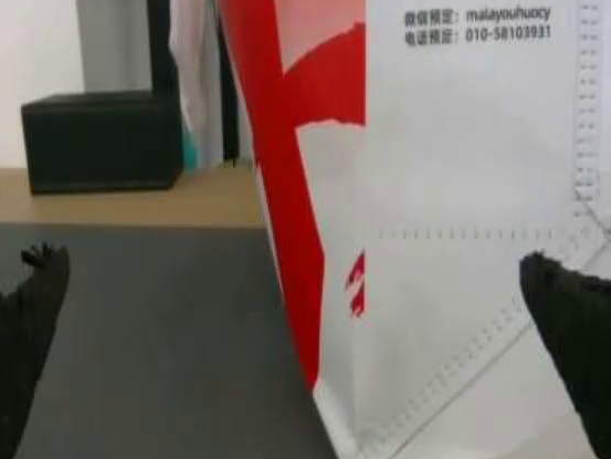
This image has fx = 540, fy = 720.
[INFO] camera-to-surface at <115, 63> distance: 37 inches
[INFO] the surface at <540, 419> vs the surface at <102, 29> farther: the surface at <102, 29>
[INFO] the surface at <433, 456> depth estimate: 10 inches
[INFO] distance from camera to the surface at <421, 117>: 9 inches
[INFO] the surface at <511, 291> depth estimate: 9 inches
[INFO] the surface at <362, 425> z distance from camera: 10 inches
